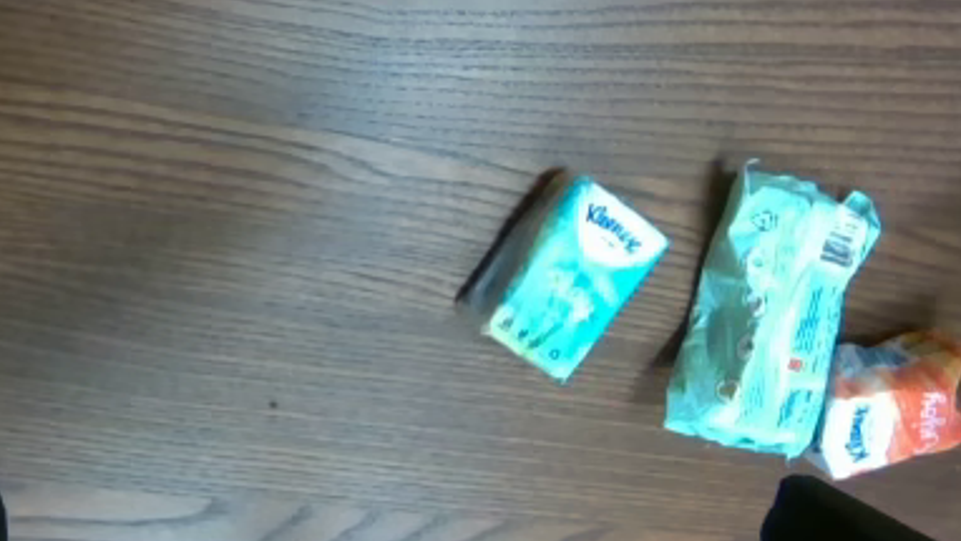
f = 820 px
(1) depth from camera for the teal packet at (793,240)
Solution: 13.5 in
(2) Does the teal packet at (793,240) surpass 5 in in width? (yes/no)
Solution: No
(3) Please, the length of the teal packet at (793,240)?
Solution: 4.5 in
